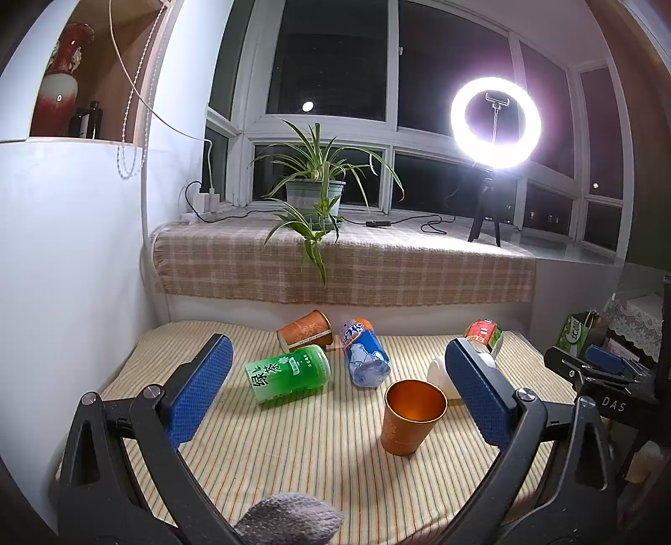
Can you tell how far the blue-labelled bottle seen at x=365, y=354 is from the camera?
14.1 inches
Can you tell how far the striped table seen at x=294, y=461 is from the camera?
9.1 inches
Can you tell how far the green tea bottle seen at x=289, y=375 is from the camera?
12.2 inches
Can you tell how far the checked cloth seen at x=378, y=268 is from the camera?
19.4 inches
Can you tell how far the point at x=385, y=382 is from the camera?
15.2 inches
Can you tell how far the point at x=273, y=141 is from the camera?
39.0 inches
